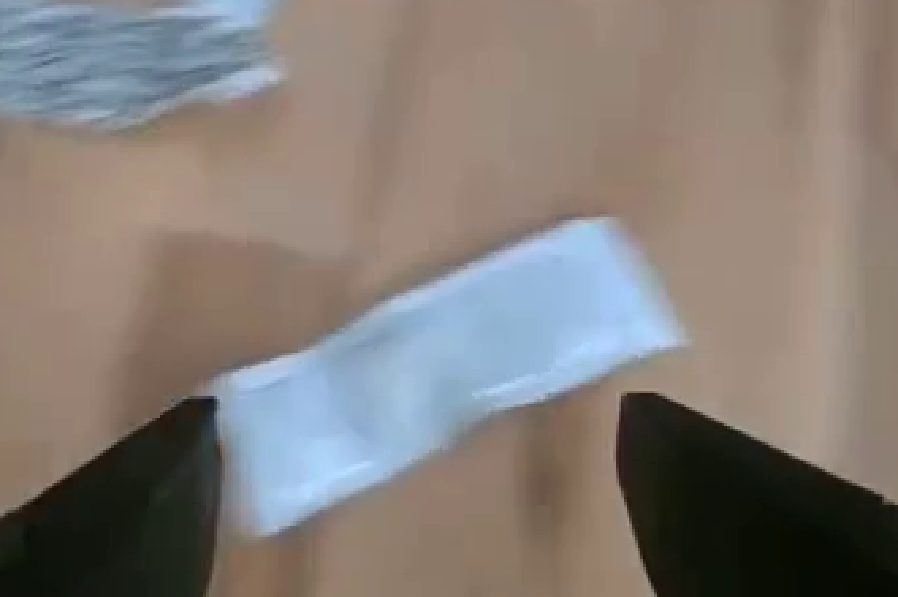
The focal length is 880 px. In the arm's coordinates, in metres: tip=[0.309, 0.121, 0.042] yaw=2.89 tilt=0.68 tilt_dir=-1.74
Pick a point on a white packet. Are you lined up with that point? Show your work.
White packet: at (443, 370)
Spot straight below the gripper: (429, 468)
Offset right in the image: about 0.003 m
Offset up in the image: about 0.017 m
Image right, in the arm's axes = (cos(yaw), sin(yaw)) = (cos(2.89), sin(2.89)) = (-0.969, 0.249)
Image up, in the arm's axes = (-sin(yaw), cos(yaw)) = (-0.249, -0.969)
Move = offset right * image right + offset up * image up = 0.003 * (-0.969, 0.249) + 0.017 * (-0.249, -0.969) = (-0.007, -0.016) m
Target = tip + move = (0.309, 0.121) + (-0.007, -0.016) = (0.302, 0.105) m
Length of the move = sqrt((-0.007)^2 + (-0.016)^2) = 0.017 m
Lined up (within 0.02 m)? 0.017 < 0.02, so yes
